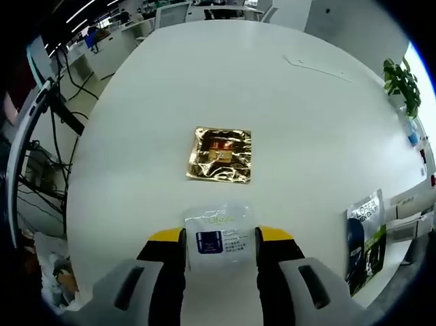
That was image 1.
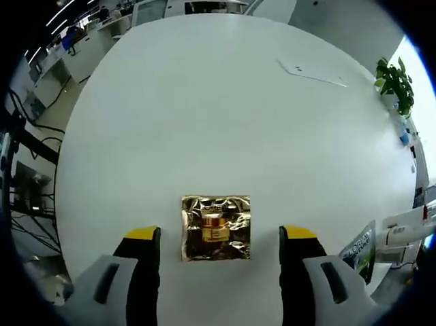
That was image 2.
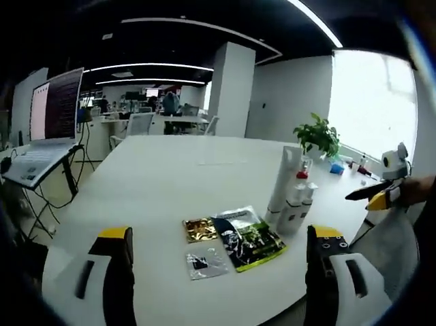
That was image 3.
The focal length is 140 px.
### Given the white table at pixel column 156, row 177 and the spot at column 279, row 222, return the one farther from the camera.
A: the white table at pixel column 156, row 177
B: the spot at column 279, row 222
A: the white table at pixel column 156, row 177

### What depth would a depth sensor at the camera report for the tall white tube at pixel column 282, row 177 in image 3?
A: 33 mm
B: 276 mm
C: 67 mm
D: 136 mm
B: 276 mm

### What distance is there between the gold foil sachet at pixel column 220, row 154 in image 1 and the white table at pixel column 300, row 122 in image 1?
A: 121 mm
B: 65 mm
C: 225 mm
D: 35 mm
A: 121 mm

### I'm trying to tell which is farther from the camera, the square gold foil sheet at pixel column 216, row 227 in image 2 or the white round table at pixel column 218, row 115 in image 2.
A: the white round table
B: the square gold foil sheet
A: the white round table

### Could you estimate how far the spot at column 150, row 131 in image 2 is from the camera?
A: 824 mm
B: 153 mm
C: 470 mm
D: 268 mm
B: 153 mm

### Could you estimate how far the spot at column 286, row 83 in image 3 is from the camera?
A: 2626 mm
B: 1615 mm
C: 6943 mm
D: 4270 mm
A: 2626 mm

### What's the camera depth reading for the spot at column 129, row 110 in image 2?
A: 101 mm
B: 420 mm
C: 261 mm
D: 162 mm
D: 162 mm

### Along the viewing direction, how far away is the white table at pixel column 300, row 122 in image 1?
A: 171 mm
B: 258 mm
A: 171 mm

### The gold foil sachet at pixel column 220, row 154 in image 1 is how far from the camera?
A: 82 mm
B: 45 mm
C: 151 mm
C: 151 mm

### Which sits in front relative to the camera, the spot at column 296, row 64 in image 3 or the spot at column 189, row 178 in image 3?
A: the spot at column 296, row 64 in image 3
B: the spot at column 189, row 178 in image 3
B: the spot at column 189, row 178 in image 3

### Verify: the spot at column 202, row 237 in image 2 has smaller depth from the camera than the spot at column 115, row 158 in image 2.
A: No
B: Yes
B: Yes

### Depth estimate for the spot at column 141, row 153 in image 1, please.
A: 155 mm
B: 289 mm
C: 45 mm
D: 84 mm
A: 155 mm

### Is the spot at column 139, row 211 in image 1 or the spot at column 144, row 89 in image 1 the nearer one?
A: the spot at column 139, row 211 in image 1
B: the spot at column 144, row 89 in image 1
A: the spot at column 139, row 211 in image 1

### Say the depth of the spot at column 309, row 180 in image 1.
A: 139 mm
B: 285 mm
A: 139 mm

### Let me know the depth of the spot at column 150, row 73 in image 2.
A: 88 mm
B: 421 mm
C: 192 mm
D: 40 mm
C: 192 mm

